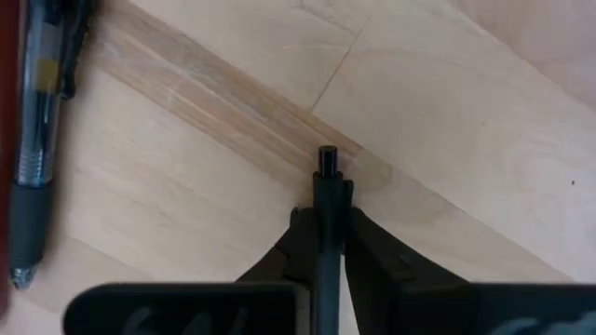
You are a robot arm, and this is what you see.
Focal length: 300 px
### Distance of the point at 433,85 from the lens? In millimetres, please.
Around 86mm.

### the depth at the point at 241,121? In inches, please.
Close to 3.6in.

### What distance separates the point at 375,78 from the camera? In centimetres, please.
Roughly 8.6cm from the viewpoint.

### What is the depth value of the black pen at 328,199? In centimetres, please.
Looks like 9.4cm.

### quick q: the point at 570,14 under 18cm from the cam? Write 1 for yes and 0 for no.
1

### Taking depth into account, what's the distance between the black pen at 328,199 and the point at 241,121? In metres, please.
~0.036m

